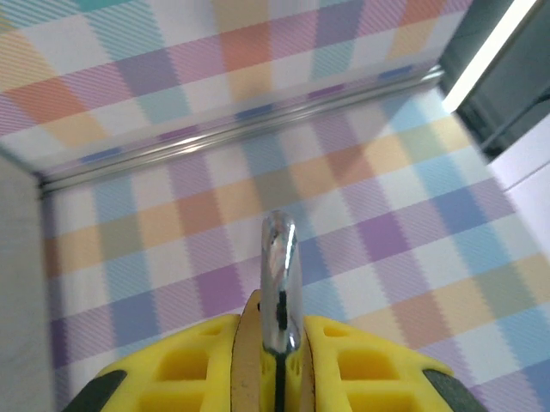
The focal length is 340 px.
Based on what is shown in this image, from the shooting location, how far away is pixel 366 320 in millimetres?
647

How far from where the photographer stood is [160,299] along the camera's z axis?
0.672 meters

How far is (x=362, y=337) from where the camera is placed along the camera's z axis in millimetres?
76

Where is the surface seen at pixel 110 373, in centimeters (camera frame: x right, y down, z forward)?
(-3.0, 3.1, 6.3)

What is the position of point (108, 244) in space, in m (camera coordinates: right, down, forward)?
(-0.344, 0.079, 0.717)

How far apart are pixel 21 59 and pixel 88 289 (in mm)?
431

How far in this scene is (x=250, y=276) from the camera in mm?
685

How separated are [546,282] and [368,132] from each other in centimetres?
47.1

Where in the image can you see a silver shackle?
(279, 275)

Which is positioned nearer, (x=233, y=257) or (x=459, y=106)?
(x=233, y=257)

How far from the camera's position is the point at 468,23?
117.30 inches

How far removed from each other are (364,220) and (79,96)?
59.2 centimetres

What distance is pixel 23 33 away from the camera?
17.91 inches

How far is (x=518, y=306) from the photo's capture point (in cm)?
64.2

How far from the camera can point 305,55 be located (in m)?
0.662

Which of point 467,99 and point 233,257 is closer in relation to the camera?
point 233,257

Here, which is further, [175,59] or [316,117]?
[316,117]

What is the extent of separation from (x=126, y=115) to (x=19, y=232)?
11.13 inches
